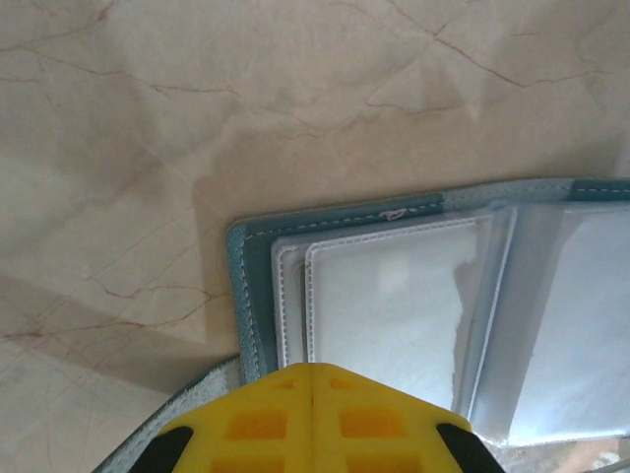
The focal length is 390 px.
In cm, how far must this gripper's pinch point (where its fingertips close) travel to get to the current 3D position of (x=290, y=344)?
1.4

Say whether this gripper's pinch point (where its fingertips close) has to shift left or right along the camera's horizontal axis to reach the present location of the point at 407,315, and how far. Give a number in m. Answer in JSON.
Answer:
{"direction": "right", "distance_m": 0.027}

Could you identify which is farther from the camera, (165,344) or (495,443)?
(495,443)

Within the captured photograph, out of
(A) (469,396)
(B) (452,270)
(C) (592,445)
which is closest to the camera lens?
(B) (452,270)

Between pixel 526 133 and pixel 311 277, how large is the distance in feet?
0.236

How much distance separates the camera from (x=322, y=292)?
3.87 inches

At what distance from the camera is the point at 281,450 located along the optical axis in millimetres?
57

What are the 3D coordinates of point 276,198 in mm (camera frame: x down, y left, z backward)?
(-9, 8, -93)

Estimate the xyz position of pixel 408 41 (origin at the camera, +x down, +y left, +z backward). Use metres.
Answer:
(-0.044, -0.022, -0.086)

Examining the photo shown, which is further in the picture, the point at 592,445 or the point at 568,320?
the point at 592,445

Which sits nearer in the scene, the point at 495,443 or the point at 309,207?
the point at 309,207

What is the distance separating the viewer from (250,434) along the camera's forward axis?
0.070m

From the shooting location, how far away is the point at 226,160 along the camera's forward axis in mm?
85

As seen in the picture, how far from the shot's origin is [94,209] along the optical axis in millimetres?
81

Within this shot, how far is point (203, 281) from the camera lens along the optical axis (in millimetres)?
96

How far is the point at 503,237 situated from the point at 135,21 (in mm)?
104

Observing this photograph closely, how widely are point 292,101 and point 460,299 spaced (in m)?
0.074

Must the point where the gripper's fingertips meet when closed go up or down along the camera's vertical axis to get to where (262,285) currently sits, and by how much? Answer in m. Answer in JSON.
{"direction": "up", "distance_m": 0.023}

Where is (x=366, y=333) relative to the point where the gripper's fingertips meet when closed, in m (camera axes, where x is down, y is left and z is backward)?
(-0.008, -0.015, -0.015)

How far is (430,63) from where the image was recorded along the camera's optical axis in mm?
90

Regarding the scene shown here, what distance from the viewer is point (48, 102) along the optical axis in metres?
0.071

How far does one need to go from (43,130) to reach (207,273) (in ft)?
0.147

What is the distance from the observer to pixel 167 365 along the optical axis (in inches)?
4.07

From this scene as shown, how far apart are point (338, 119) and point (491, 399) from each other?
112mm

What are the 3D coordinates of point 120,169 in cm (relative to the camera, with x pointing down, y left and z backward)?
(-1.4, 3.9, -8.0)

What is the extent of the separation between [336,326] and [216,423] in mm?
47

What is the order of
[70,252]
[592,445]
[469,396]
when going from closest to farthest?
[70,252] < [469,396] < [592,445]
